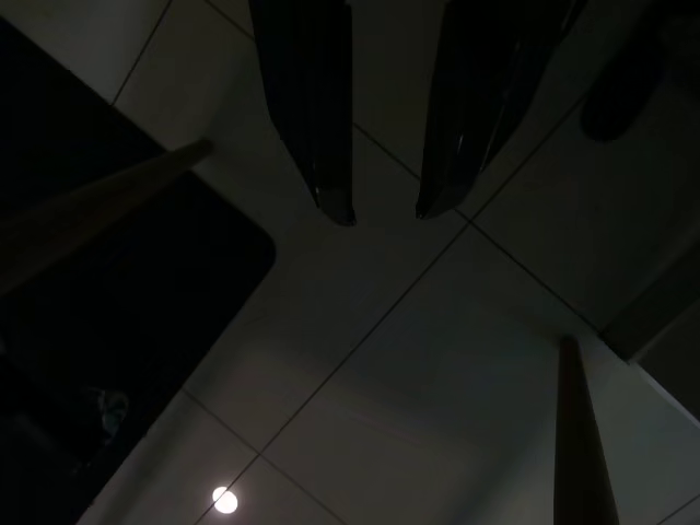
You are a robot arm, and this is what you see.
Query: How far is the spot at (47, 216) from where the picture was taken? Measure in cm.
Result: 39.7 centimeters.
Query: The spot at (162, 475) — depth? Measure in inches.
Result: The camera is 37.9 inches from the spot at (162, 475).
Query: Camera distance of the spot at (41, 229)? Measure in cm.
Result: Estimated at 38.4 centimeters.
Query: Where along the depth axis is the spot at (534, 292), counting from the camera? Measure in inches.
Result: Roughly 28.3 inches from the viewpoint.
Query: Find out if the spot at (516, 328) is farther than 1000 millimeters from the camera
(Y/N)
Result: N
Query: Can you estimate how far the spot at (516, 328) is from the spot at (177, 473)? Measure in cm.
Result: I get 78.4 centimeters.
